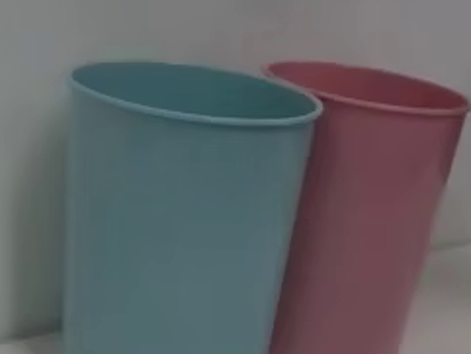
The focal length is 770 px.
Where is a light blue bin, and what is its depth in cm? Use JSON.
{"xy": [182, 214], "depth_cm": 43.7}
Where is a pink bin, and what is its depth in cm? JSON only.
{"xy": [378, 171], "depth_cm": 53.4}
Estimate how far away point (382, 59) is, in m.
0.71
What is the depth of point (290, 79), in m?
0.63
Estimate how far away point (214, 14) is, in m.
0.60
